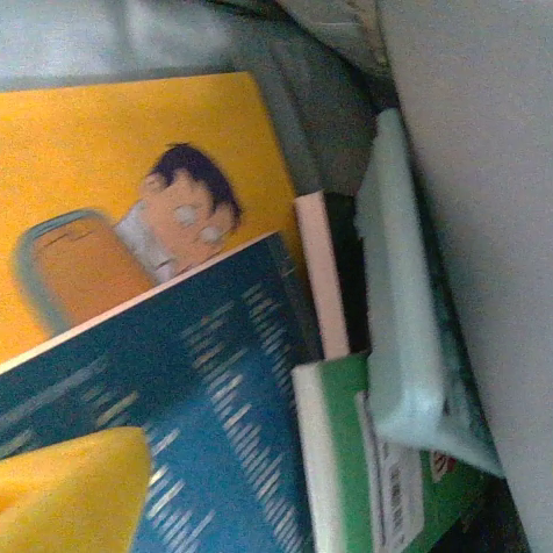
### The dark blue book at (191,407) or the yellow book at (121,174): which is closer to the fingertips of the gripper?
dark blue book

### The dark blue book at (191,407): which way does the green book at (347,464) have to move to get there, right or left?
left

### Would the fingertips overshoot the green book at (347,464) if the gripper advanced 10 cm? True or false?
true

